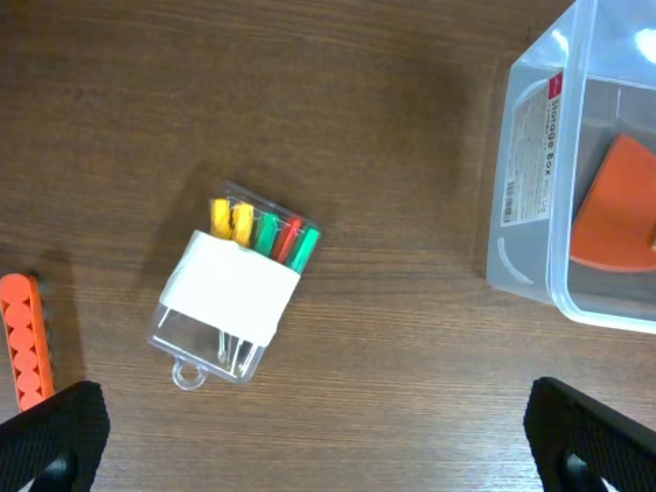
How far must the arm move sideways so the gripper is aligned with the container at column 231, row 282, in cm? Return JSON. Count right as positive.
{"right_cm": -5.2}
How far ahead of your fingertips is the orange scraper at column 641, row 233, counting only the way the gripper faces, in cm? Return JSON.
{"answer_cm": 21.3}
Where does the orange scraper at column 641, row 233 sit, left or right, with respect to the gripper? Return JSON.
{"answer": "right"}
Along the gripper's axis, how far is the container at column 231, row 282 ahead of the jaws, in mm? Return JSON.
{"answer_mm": 158}
